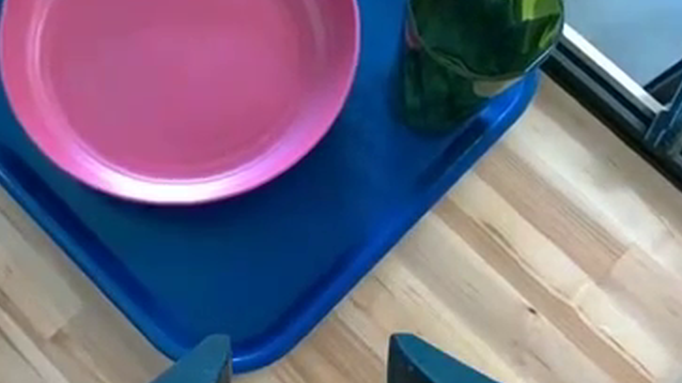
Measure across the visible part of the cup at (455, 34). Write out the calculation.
Real span ≈ 8.4 cm
Opposite edges: (404, 27), (549, 48)
Span in pixels = sqrt((549 - 404)^2 + (48 - 27)^2) = 147 px
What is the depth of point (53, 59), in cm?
44.3
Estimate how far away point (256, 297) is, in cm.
42.9
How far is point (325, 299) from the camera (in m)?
0.408
